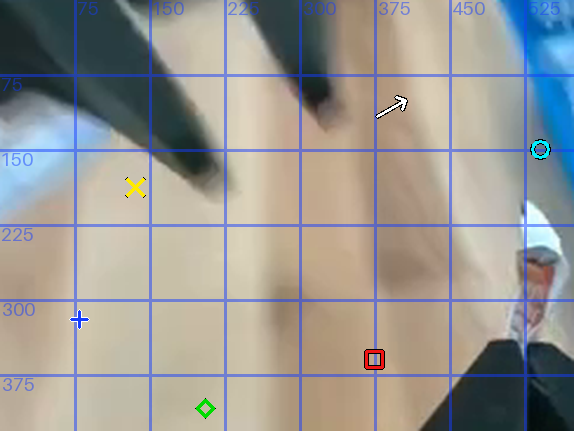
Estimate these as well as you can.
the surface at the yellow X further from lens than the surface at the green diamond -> Yes.
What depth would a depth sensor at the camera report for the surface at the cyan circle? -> About 32.7 cm.
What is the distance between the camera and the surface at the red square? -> About 28.0 cm.
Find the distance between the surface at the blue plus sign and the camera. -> About 33.7 cm.
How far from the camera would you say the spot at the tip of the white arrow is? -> About 37.7 cm.
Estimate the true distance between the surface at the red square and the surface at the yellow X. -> About 16.2 cm.
